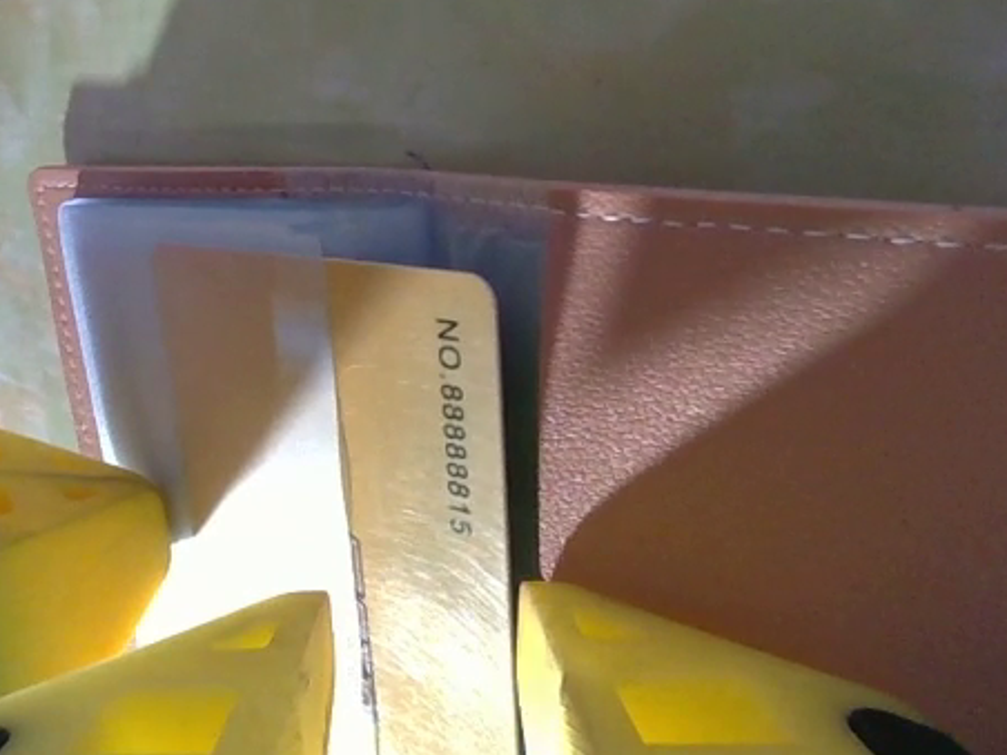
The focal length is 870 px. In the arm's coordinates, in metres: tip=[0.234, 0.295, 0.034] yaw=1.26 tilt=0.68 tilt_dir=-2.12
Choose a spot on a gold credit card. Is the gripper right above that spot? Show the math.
Gold credit card: pixel (415, 422)
Where the gripper would land: (451, 606)
Gap right in the image ≈ -0.004 m
Gap up in the image ≈ 0.021 m
Image right, in the arm's axes = (cos(yaw), sin(yaw)) = (cos(1.26), sin(1.26)) = (0.306, 0.952)
Image up, in the arm's axes = (-sin(yaw), cos(yaw)) = (-0.952, 0.306)
Move = gap right × image right + gap up × image up = -0.004 × (0.306, 0.952) + 0.021 × (-0.952, 0.306) = (-0.021, 0.003) m
Target = tip + move = (0.234, 0.295) + (-0.021, 0.003) = (0.213, 0.298) m
Length of the move = √((-0.021)² + 0.003²) = 0.021 m
Lined up (within 0.02 m)? 0.021 ≥ 0.02, so no
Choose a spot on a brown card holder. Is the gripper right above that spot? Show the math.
Brown card holder: pixel (805, 422)
Where the gripper would land: (451, 606)
Gap right in the image ≈ 0.033 m
Gap up in the image ≈ 0.027 m
Image right, in the arm's axes = (cos(yaw), sin(yaw)) = (cos(1.26), sin(1.26)) = (0.306, 0.952)
Image up, in the arm's axes = (-sin(yaw), cos(yaw)) = (-0.952, 0.306)
Move = gap right × image right + gap up × image up = 0.033 × (0.306, 0.952) + 0.027 × (-0.952, 0.306) = (-0.016, 0.040) m
Target = tip + move = (0.234, 0.295) + (-0.016, 0.040) = (0.218, 0.335) m
Length of the move = √((-0.016)² + 0.040²) = 0.043 m
Lined up (within 0.02 m)? 0.043 ≥ 0.02, so no
